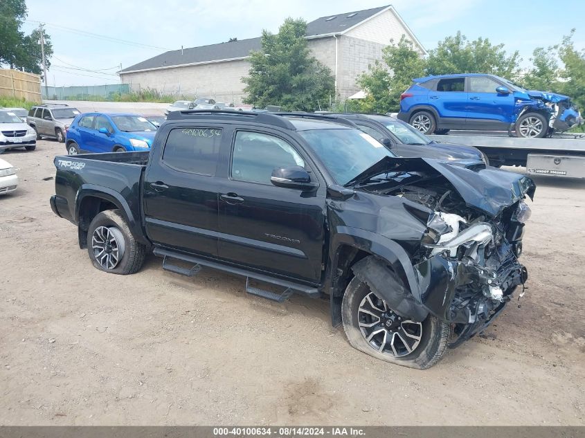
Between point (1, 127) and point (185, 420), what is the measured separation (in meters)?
18.8

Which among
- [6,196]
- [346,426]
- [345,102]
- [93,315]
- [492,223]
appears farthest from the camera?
[345,102]

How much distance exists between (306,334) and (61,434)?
2127 mm

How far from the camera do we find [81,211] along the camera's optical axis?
6.25 m

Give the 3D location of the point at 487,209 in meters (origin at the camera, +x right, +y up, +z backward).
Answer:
(1.49, 0.07, -3.79)

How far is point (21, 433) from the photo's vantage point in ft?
10.4

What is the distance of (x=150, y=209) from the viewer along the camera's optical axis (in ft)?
17.8

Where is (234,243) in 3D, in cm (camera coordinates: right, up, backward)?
(-56, -24, -477)

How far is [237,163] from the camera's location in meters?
4.79

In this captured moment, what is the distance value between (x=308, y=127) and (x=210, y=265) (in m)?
1.71

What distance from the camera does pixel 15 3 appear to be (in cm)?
6206

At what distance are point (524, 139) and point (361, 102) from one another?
1537 centimetres

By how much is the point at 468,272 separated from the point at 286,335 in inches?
68.9

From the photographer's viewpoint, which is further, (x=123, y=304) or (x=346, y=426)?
(x=123, y=304)

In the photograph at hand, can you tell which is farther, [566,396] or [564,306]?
[564,306]

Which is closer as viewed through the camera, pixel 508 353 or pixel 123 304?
pixel 508 353

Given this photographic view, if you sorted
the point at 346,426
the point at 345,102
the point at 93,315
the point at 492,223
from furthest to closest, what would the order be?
the point at 345,102, the point at 93,315, the point at 492,223, the point at 346,426

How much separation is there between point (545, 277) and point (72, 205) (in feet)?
19.3

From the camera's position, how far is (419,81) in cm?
1323

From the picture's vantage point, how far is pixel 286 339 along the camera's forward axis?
443 centimetres

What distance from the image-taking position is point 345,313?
13.7 feet

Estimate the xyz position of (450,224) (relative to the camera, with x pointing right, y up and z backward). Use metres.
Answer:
(1.20, -0.04, -3.77)

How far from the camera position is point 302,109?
3100cm
